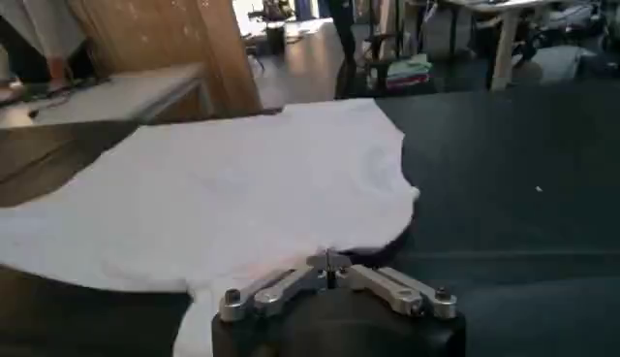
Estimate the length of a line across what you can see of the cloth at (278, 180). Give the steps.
Real size: about 51.6 cm
Endpoints: (95, 288), (386, 117)
Apparent size = sqrt((386 - 95)^2 + (288 - 117)^2) = 338 px
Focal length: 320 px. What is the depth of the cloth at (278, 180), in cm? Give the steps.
Distance = focal length * real size / apparent size = 320 * 51.6 / 338 = 48.9 cm
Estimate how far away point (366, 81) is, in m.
1.762
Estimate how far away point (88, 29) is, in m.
1.541
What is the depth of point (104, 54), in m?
1.603
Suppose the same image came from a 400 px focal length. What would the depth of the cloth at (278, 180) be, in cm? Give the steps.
Distance = focal length * real size / apparent size = 400 * 51.6 / 338 = 61.1 cm
